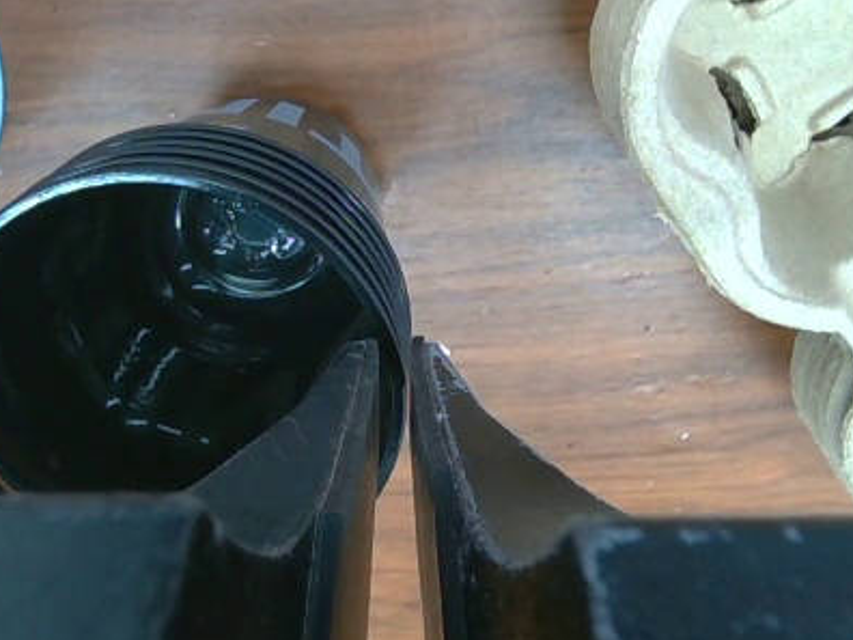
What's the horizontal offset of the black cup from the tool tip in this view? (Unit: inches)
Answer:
left by 2.3 inches
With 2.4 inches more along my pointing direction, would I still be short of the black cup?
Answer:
no
